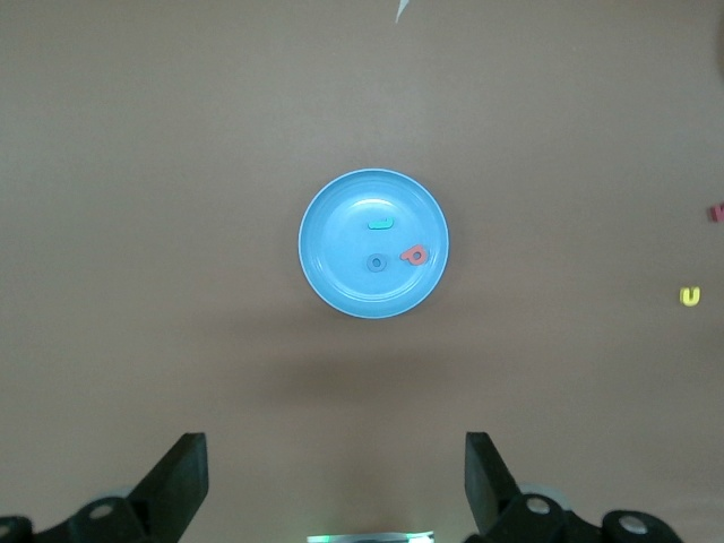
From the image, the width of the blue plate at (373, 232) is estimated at 19.7 centimetres.
